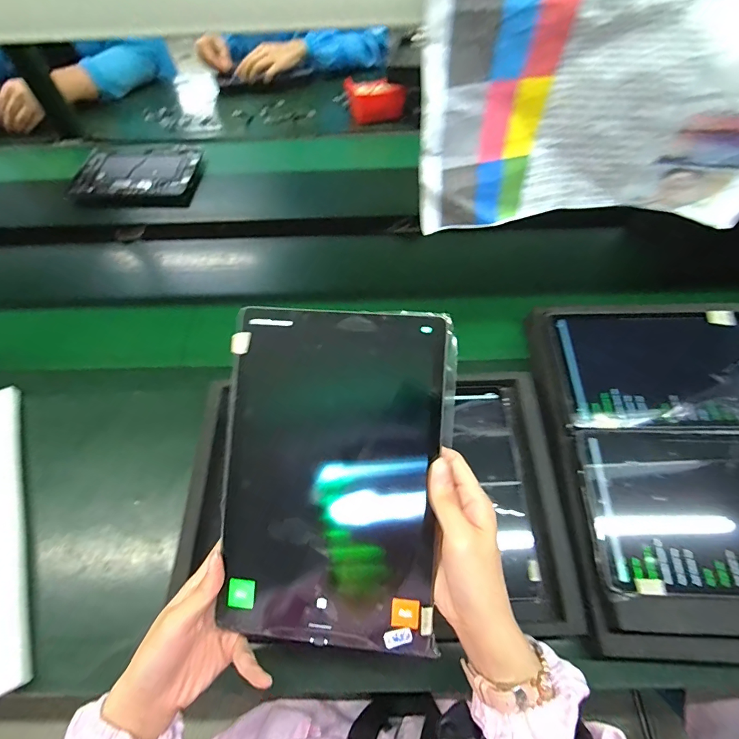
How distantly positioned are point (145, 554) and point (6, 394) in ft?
0.979

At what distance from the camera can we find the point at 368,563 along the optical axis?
311 millimetres

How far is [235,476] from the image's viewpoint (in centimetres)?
32.2

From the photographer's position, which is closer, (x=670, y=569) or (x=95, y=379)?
(x=670, y=569)

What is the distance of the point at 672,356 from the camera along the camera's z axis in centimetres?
53.9

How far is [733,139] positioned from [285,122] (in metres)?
0.961

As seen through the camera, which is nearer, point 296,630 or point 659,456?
point 296,630

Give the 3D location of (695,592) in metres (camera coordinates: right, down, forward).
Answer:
(0.326, 0.223, 0.408)

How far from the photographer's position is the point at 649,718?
791mm

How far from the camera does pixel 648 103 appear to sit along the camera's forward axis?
314mm

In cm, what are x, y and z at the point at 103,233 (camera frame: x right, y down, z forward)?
(-50.1, -25.7, 76.9)

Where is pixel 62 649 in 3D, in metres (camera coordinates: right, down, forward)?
(-0.312, 0.284, 0.415)

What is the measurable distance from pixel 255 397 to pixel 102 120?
1069 mm

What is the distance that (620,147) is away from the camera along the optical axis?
34.9 centimetres

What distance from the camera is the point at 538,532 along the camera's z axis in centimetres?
46.4

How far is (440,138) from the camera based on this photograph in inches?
13.01

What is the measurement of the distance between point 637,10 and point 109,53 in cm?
122.9

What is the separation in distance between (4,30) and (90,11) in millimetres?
59

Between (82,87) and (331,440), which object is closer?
(331,440)

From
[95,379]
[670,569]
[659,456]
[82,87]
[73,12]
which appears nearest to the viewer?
[73,12]

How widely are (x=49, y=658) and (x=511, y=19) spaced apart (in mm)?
677

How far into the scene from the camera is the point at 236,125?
1060 mm

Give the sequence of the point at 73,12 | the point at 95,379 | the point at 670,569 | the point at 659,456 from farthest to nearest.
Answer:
the point at 95,379 → the point at 659,456 → the point at 670,569 → the point at 73,12
